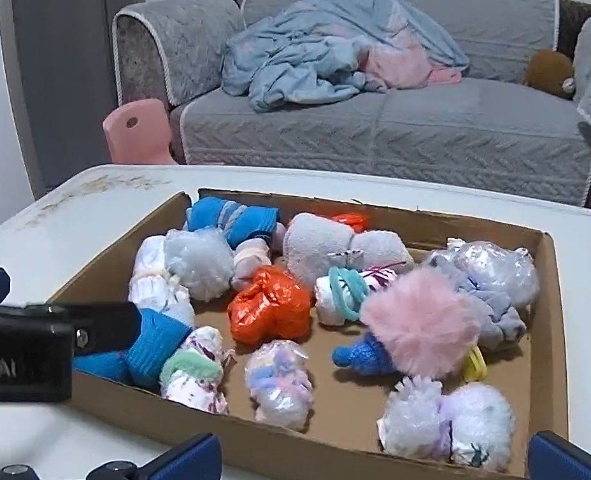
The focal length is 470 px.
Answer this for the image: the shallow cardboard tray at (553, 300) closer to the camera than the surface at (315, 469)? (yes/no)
No
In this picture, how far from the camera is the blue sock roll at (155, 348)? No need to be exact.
About 25 centimeters
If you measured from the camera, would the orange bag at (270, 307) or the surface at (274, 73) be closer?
The orange bag at (270, 307)
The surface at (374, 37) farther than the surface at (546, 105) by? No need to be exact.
About 26 centimeters
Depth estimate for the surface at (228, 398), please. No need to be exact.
About 26 centimeters
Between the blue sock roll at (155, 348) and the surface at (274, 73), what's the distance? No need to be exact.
About 117 centimeters
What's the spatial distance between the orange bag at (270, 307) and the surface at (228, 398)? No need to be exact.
About 6 centimeters
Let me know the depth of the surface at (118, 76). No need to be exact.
About 138 centimeters
